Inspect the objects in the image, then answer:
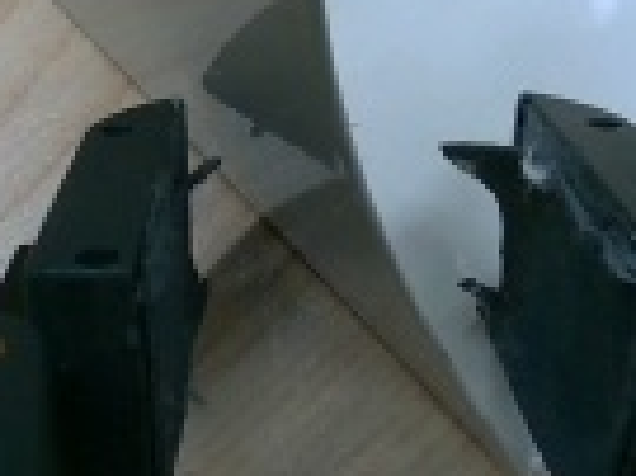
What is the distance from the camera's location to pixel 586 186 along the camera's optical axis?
0.081 m

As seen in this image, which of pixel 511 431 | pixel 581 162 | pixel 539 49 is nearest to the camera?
pixel 581 162

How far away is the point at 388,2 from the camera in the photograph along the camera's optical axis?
5.07 inches

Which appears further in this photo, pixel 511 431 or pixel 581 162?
pixel 511 431

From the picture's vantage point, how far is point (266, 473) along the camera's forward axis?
10.2 centimetres

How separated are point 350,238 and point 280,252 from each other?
1.8 cm

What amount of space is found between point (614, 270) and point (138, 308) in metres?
0.034

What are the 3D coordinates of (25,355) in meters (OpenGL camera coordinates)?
(-0.019, -0.008, -0.066)

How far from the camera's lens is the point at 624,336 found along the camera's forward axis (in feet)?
0.235

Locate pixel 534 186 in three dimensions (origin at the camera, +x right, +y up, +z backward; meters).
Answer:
(0.019, 0.005, -0.089)

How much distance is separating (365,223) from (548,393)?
21 mm

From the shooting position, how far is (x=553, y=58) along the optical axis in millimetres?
126

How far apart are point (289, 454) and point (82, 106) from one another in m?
0.048

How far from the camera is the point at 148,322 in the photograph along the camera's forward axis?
7.3 centimetres

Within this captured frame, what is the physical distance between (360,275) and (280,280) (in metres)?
0.013

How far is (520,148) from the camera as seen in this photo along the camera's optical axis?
9.4 cm

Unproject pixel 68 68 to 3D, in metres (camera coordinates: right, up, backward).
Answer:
(-0.030, 0.021, -0.122)

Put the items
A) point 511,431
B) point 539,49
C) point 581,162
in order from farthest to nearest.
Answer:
1. point 539,49
2. point 511,431
3. point 581,162

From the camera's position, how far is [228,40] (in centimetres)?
8.8

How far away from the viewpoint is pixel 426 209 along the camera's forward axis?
116mm

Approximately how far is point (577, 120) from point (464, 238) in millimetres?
28

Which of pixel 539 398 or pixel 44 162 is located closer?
pixel 539 398
